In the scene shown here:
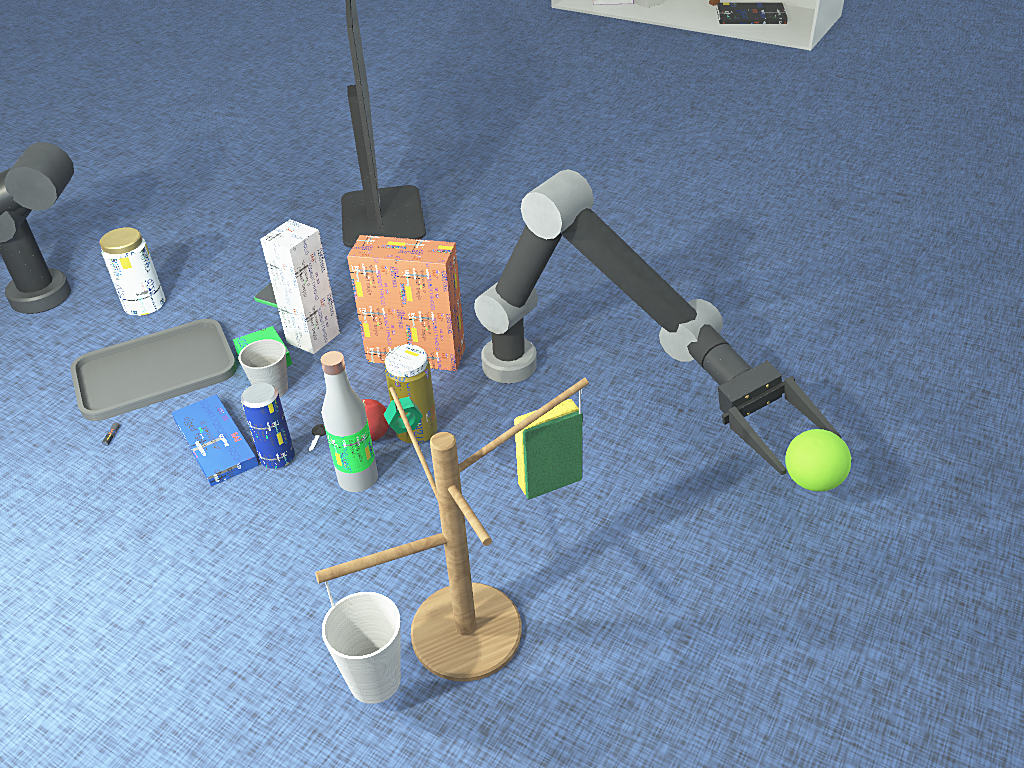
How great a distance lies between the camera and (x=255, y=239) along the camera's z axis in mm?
1881

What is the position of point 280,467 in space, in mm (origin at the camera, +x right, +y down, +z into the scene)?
(-350, 126, 1379)

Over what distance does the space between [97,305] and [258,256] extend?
12.37 inches

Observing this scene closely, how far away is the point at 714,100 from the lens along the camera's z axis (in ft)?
7.528

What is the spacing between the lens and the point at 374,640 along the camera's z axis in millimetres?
1060

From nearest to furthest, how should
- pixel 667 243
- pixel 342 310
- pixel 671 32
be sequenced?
pixel 342 310
pixel 667 243
pixel 671 32

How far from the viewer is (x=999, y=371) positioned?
58.53 inches

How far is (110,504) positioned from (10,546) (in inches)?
5.50

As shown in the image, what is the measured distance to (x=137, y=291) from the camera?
5.424ft

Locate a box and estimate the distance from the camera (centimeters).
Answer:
[214,440], 140.3 centimeters

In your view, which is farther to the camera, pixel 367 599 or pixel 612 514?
pixel 612 514

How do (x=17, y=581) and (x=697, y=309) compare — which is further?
(x=697, y=309)

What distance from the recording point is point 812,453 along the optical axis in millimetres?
1181

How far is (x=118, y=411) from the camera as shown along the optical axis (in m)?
1.484

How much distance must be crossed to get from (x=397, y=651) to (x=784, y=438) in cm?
70.0

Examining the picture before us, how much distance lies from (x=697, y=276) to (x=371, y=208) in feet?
2.227

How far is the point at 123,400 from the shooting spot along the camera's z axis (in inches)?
59.51

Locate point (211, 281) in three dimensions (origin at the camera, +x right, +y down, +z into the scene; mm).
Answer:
(-584, -199, 1771)

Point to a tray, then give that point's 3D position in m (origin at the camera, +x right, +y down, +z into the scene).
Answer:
(151, 369), at (-0.621, -0.025, 1.570)
